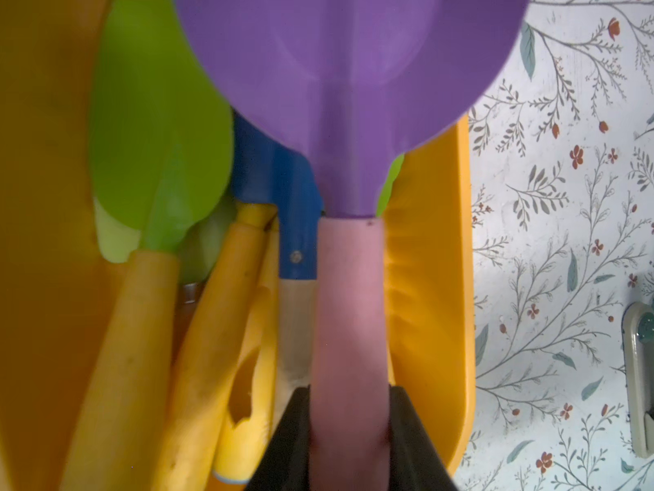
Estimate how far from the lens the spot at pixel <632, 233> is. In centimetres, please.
23.6 centimetres from the camera.
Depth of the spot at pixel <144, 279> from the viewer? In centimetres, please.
Maybe 10.3 centimetres.
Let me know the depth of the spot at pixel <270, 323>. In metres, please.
Approximately 0.124 metres.
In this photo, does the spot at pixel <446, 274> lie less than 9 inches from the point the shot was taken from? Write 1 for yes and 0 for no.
1
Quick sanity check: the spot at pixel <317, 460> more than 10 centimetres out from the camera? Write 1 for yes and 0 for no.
0
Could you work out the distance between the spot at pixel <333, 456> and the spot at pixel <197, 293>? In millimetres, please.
Estimated: 91 millimetres.
